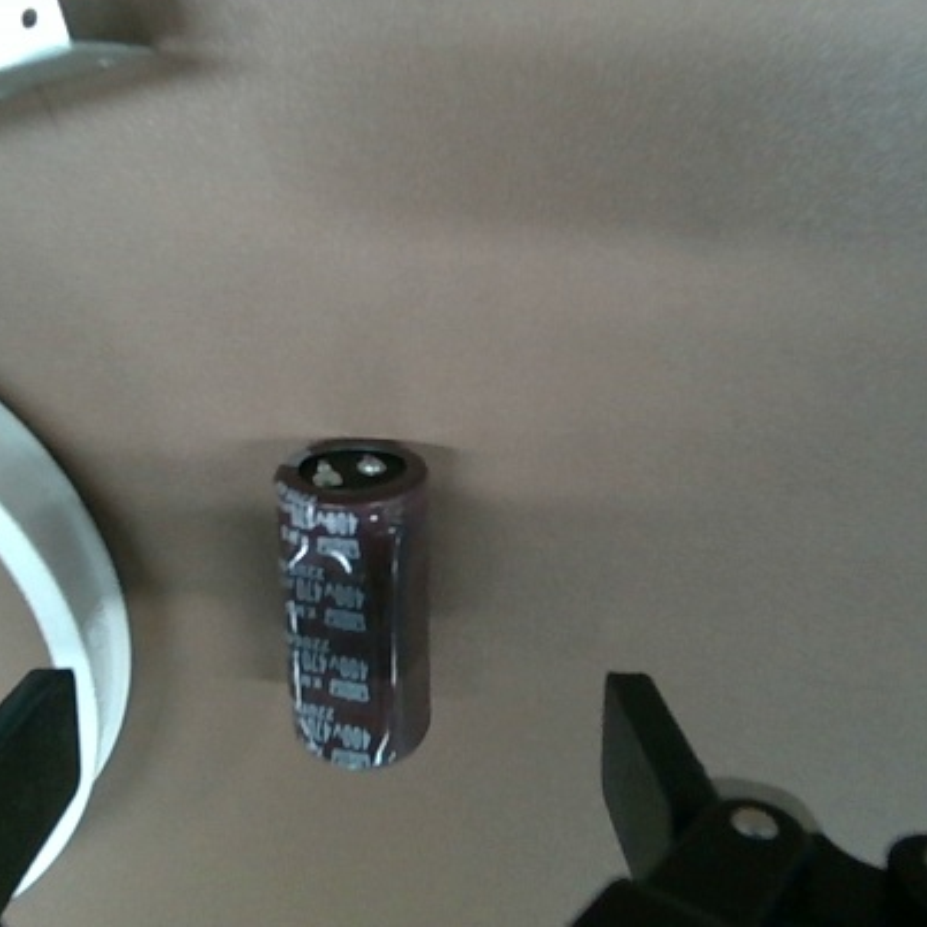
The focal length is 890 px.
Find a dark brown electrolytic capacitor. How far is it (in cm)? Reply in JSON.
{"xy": [350, 495], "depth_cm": 16.5}
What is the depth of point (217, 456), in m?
0.191
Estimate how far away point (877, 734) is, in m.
0.206
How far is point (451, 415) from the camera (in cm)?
18.5
